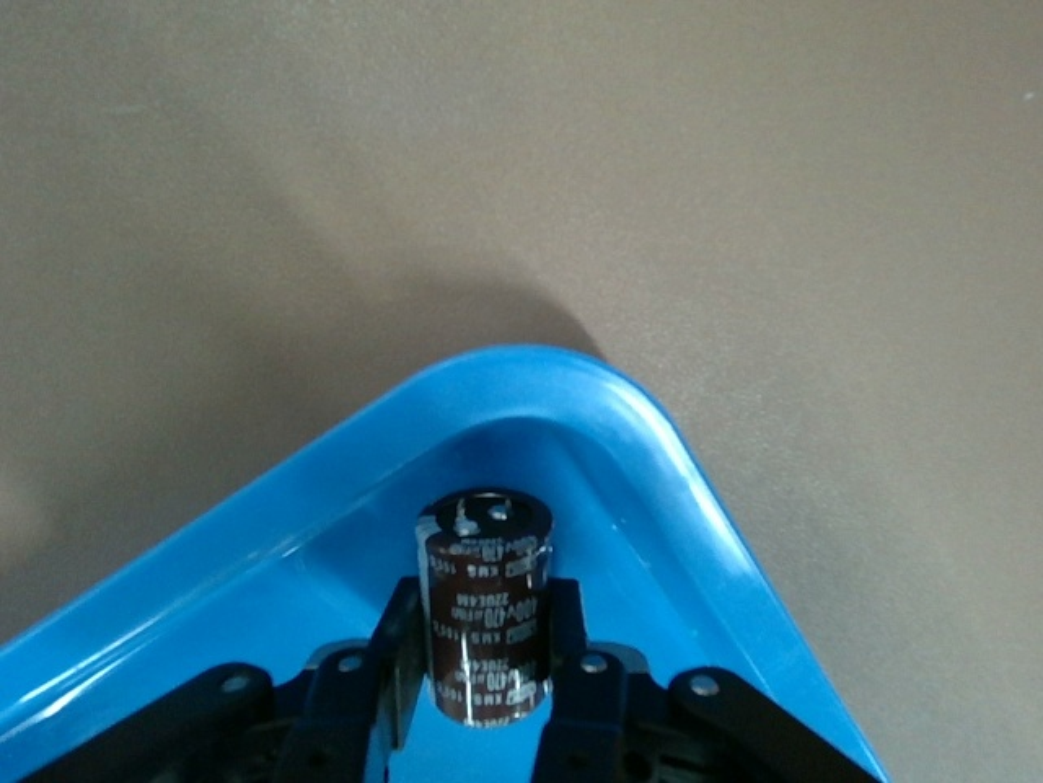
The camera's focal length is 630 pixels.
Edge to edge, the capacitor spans 2.7 centimetres.
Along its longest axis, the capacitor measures 5.2 centimetres.
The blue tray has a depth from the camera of 12.3 centimetres.
